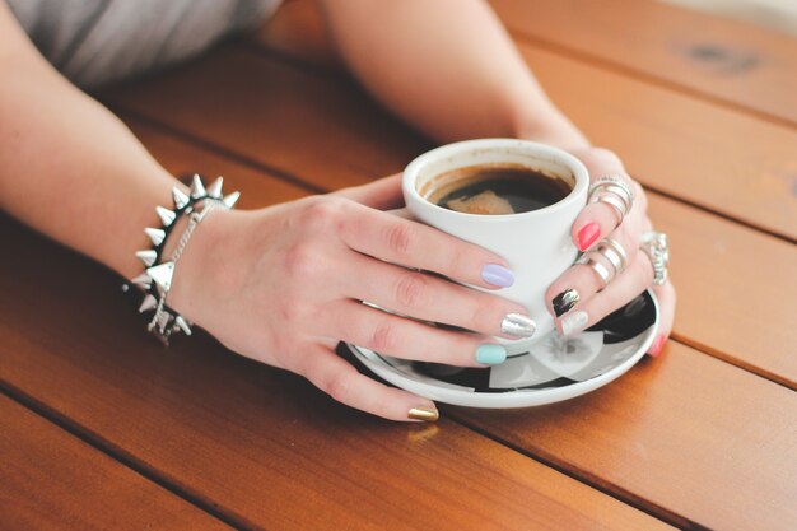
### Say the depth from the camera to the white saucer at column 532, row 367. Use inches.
27.0 in

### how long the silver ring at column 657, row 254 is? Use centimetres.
2.6 cm

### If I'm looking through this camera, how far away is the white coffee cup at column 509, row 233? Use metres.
0.645 m

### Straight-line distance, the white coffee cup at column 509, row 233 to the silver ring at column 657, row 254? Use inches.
4.3 in

